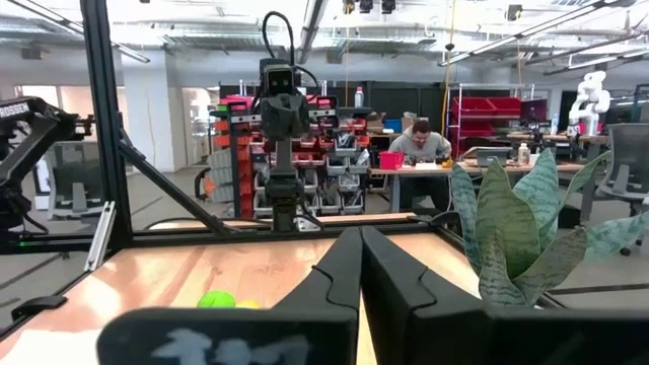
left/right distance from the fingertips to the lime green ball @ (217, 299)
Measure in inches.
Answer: Left 6.2 in.
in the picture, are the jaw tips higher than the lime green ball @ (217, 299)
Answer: Yes.
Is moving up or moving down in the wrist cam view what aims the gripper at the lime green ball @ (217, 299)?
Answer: Down.
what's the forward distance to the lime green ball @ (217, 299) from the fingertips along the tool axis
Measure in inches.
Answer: Roughly 10.2 in.
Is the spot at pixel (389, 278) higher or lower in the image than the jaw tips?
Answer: Lower.
